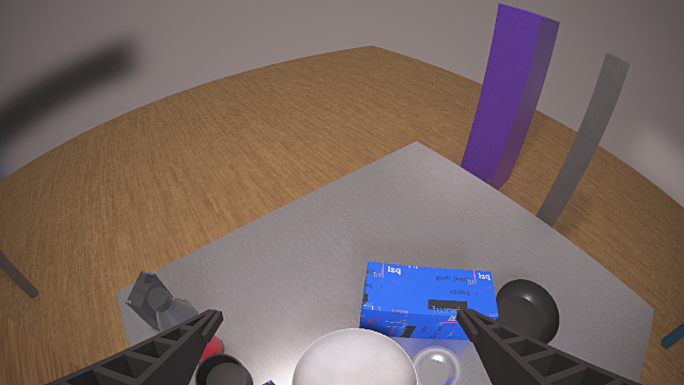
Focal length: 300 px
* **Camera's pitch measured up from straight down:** 49°
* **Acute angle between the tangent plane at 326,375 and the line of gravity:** 60°
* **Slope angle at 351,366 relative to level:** 27°
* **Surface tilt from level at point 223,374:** 0°
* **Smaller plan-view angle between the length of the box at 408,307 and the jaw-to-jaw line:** 9°
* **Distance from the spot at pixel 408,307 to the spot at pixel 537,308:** 311 mm
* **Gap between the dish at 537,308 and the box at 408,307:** 25 mm
